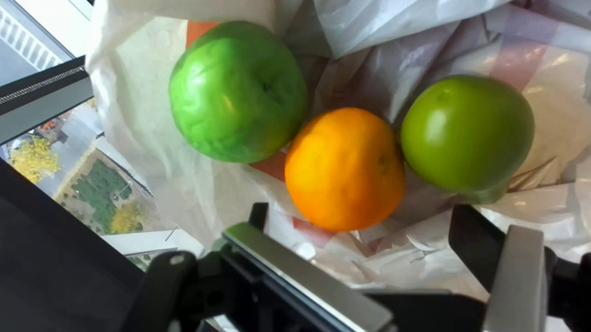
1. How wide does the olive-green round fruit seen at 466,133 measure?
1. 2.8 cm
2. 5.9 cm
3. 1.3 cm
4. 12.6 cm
2.
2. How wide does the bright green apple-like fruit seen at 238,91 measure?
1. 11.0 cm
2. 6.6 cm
2.
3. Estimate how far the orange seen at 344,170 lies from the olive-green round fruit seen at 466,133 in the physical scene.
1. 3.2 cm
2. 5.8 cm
2.
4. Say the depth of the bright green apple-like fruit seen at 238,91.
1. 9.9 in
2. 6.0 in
2.
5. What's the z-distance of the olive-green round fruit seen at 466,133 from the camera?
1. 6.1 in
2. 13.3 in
1.
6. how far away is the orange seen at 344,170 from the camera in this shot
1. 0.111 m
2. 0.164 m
2.
